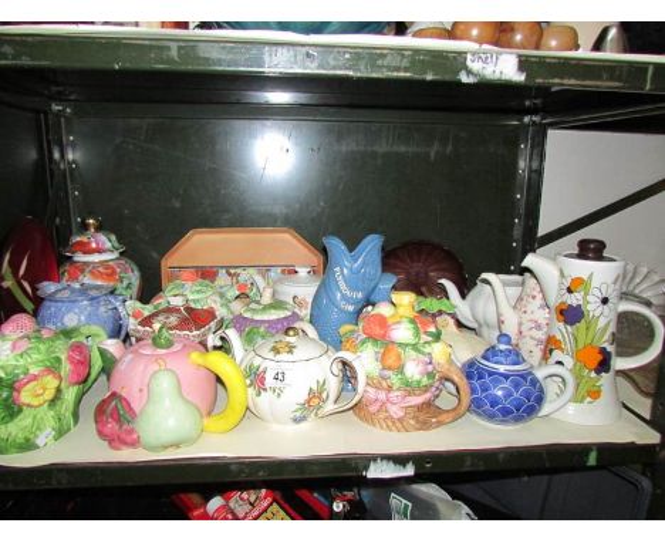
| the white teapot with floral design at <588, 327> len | 291 millimeters |
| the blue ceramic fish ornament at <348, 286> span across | 120 millimeters |
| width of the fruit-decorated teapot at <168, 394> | 224 millimeters |
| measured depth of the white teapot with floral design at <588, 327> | 1097 millimeters |
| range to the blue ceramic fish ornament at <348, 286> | 1183 millimeters |
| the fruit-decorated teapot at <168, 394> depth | 1003 millimeters |
